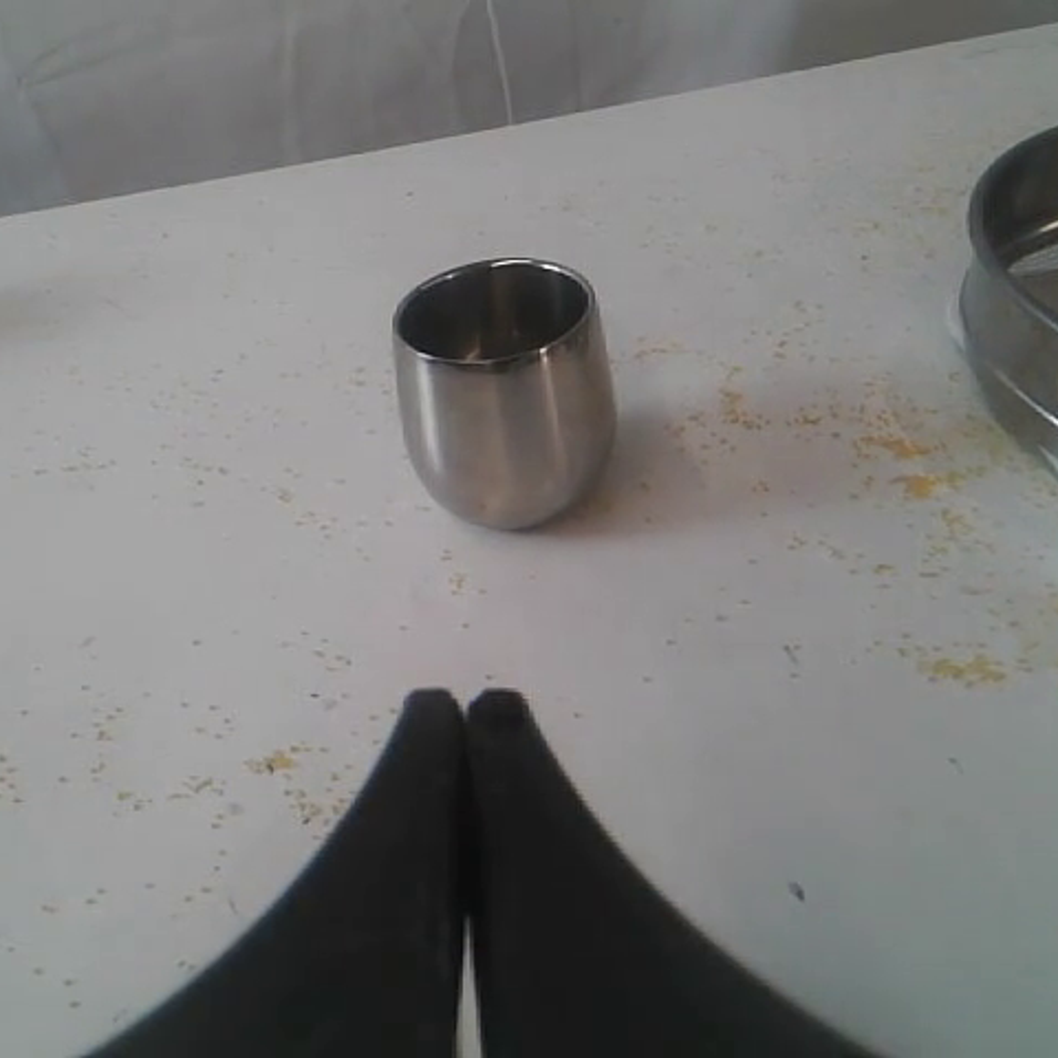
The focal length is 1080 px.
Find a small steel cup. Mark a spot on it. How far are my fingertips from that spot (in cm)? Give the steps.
Where the fingertips would meet: at (463, 769), depth ≈ 12.0 cm
Small steel cup: at (543, 402), depth ≈ 33.4 cm
Ahead = object depth - fingertip depth = 33.4 - 12.0 = 21.4 cm
Right of the fingertips ≈ 2.8 cm
Down from the fingertips ≈ -5.6 cm
Total distance = √(ahead² + right² + down²) = √(21.4² + 2.8² + (-5.6)²) = 22.3 cm
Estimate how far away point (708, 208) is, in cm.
54.6
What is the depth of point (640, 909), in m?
0.076
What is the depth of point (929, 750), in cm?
28.1
